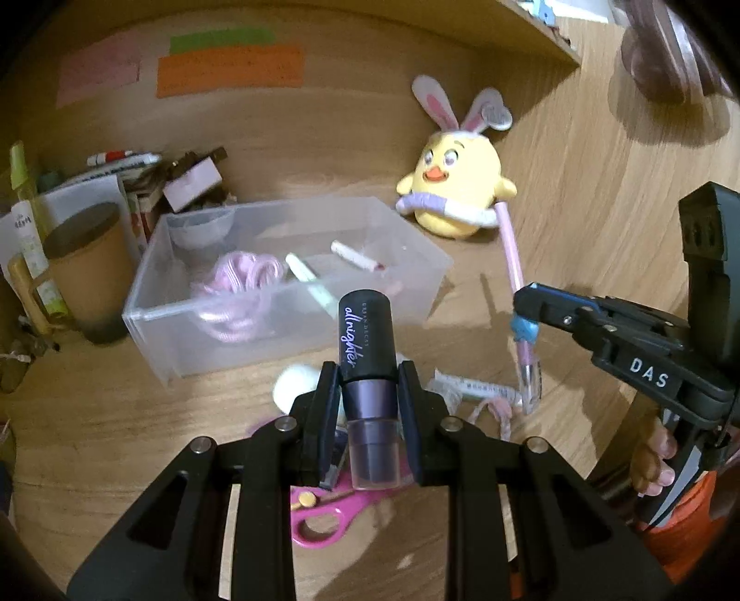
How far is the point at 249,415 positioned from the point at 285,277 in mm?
162

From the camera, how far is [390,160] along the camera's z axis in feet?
1.499

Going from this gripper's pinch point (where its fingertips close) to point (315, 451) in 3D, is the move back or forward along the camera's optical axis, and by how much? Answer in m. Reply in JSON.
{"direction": "back", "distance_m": 0.062}

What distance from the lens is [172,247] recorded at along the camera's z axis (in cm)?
25.8

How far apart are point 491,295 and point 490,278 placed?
0.142ft

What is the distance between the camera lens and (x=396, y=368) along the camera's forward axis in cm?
11.6

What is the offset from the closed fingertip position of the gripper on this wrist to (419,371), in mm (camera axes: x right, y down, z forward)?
(43, 27, 108)

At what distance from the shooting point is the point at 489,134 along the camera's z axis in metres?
0.413

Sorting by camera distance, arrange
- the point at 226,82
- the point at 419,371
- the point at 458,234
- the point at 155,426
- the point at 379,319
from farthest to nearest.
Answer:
the point at 458,234 → the point at 226,82 → the point at 419,371 → the point at 155,426 → the point at 379,319

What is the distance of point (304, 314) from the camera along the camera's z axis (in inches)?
8.07

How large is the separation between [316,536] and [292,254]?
0.305m

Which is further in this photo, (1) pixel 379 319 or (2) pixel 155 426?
(2) pixel 155 426

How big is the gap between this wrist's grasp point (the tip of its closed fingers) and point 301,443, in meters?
0.062

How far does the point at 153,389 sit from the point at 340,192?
40.1cm

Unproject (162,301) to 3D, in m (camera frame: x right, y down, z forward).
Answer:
(-0.179, 0.002, 0.199)

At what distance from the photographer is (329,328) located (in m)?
0.230

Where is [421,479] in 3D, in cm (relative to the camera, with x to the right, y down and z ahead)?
(1.3, 4.7, 6.3)

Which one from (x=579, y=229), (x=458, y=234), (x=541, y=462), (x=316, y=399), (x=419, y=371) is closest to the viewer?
(x=541, y=462)

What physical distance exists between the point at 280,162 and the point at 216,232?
16.7 centimetres

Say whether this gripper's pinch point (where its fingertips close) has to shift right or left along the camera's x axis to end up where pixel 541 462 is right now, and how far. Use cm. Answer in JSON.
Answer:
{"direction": "right", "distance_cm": 4.5}

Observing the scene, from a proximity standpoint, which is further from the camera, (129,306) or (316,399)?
(129,306)

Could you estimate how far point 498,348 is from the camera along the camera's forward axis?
0.271m

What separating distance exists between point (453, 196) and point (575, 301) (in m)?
0.289

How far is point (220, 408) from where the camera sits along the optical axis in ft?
0.590

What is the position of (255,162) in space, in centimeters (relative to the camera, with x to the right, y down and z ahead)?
(-16.8, -20.0, 35.9)

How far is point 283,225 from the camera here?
1.030 ft

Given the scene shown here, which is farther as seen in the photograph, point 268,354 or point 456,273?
point 456,273
